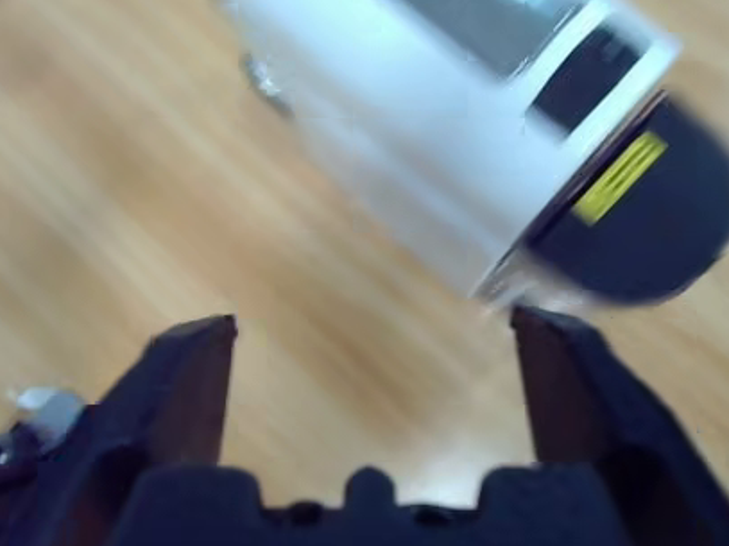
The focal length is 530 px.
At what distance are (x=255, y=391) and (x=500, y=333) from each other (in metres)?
0.198

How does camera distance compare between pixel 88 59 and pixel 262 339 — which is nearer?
pixel 262 339

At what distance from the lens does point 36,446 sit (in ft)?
1.282

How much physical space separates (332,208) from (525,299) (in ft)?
0.571

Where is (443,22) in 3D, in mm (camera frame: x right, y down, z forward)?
(31, -97, 223)

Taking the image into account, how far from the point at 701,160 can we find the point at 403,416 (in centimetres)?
25.4

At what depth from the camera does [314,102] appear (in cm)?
30.6

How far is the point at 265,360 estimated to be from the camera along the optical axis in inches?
16.47

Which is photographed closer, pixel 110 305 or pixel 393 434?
pixel 393 434

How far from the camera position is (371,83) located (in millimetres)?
248

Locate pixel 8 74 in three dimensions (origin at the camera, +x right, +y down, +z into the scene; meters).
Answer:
(-0.304, -0.168, 0.479)

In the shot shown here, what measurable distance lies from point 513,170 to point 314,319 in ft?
0.771

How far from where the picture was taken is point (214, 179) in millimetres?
449

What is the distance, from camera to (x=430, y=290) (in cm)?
42.1

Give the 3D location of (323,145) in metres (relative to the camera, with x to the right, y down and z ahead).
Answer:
(-0.027, -0.084, 0.370)

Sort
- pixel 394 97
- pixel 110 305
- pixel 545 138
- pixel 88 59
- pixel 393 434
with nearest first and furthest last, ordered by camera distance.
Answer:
pixel 545 138, pixel 394 97, pixel 393 434, pixel 110 305, pixel 88 59

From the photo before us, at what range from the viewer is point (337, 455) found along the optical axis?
1.312ft

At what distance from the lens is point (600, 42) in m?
0.212

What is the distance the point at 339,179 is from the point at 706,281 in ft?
0.957

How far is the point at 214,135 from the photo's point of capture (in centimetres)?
45.6

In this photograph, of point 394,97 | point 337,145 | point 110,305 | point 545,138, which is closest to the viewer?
point 545,138

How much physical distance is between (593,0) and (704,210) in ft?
0.350

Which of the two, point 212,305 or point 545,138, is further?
point 212,305
